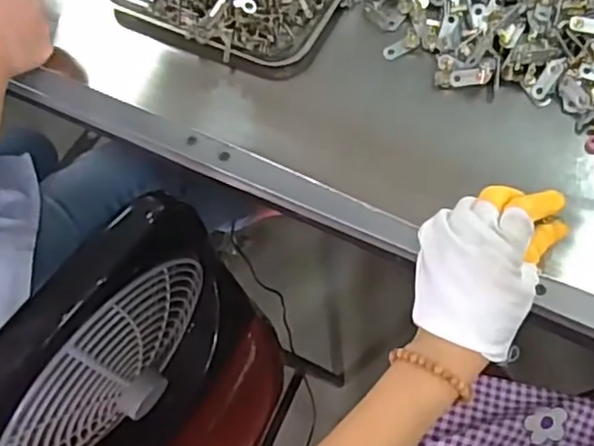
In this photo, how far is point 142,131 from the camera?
525 millimetres

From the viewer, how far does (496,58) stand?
49.5cm

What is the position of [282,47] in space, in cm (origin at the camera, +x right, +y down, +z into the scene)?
(-1.0, -15.0, 55.0)

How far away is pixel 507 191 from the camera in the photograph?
0.416 m

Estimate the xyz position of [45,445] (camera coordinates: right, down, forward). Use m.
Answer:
(-0.208, 0.187, 0.558)

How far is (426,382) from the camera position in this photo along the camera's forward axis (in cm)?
39.6

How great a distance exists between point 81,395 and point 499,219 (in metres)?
0.376

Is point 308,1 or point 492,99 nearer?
point 492,99

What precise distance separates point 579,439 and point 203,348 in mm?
408

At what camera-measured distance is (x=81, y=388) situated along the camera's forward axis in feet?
1.806

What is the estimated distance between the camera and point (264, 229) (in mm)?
1342

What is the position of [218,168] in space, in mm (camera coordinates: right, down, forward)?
(-59, -43, 506)

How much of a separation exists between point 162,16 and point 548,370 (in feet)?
3.063

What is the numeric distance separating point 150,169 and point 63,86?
212 millimetres

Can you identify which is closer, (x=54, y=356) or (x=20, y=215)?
(x=54, y=356)

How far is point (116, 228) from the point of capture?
526 mm

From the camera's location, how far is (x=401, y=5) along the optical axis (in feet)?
1.786

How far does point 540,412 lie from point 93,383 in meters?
0.383

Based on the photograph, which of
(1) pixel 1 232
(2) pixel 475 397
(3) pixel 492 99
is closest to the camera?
(3) pixel 492 99

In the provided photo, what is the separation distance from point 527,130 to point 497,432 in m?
0.255

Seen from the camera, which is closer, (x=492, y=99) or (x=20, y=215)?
(x=492, y=99)

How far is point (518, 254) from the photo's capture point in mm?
396

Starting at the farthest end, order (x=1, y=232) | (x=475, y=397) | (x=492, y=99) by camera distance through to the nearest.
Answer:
(x=1, y=232)
(x=475, y=397)
(x=492, y=99)
